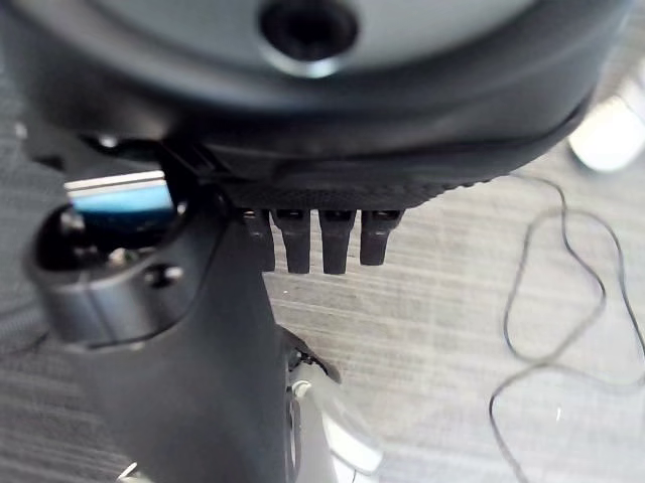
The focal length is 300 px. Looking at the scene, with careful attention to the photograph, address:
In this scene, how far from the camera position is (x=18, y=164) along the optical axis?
61.7cm

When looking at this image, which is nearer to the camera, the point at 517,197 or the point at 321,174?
the point at 321,174

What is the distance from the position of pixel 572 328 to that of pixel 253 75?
795 mm

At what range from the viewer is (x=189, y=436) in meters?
0.064

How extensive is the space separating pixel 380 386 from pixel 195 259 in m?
0.603

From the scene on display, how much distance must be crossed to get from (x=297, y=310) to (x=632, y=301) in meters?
0.702

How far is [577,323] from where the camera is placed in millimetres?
616

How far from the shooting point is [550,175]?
25.08 inches

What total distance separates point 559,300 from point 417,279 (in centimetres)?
29.3

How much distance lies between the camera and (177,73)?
0.140 feet

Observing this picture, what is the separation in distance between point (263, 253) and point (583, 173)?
0.786 m

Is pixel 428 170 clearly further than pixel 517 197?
No

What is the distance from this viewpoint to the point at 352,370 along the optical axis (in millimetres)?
588

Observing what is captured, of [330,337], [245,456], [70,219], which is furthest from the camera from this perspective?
[330,337]

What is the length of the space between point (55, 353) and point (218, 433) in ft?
2.368

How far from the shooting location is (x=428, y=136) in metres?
0.054

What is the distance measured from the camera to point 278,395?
87mm

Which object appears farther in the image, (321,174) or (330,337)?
(330,337)

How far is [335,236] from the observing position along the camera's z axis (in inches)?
5.50

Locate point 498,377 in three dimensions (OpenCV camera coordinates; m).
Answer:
(0.349, 0.244, 0.597)

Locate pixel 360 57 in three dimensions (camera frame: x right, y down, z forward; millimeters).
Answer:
(6, -29, 44)

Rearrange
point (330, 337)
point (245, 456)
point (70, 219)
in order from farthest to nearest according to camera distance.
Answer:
1. point (330, 337)
2. point (245, 456)
3. point (70, 219)

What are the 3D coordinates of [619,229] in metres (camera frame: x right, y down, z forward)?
(0.628, -0.052, 0.630)
